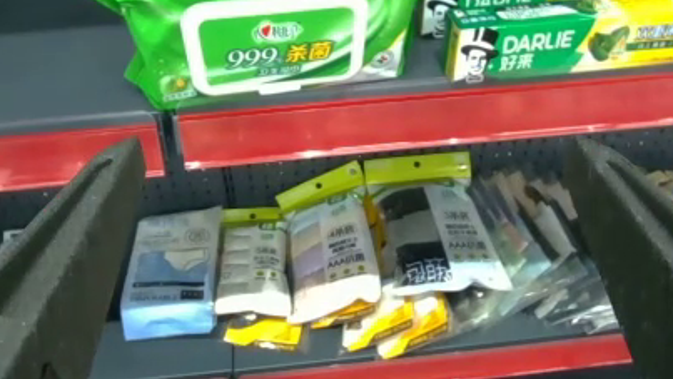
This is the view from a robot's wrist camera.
What is the true 3D distance from point (505,35) to the green wipes pack @ (261,17), in centimetres? Just the number.
16.9
How far does the camera sit from point (466,182), in centimetres? Just the number.
81.2
What depth would a depth sensor at the camera report for the green wipes pack @ (261,17), in centimetres? Just the number.
31.8
